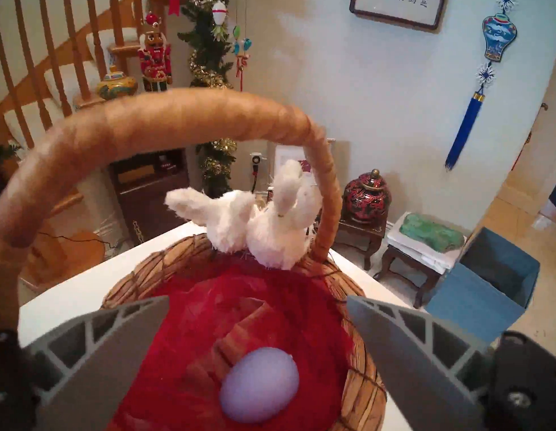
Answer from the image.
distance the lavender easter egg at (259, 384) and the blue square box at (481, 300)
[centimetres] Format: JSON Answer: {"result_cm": 122.6}
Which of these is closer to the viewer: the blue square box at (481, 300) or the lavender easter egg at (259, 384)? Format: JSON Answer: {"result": "lavender easter egg"}
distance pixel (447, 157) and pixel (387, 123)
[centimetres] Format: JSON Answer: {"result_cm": 30.4}
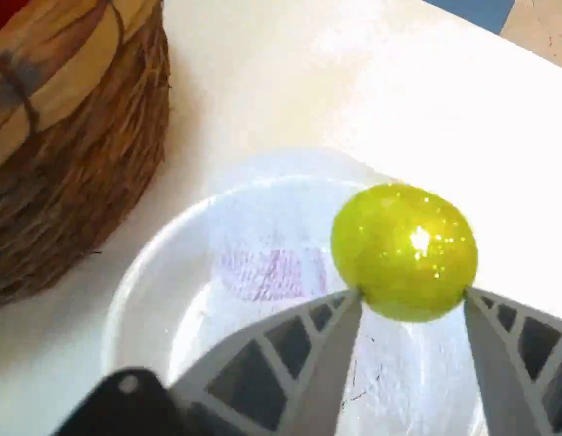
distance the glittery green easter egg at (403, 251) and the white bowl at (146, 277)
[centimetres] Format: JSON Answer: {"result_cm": 11.6}
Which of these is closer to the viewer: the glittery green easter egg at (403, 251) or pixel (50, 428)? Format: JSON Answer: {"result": "glittery green easter egg at (403, 251)"}
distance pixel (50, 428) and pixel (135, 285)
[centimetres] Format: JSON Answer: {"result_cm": 8.1}
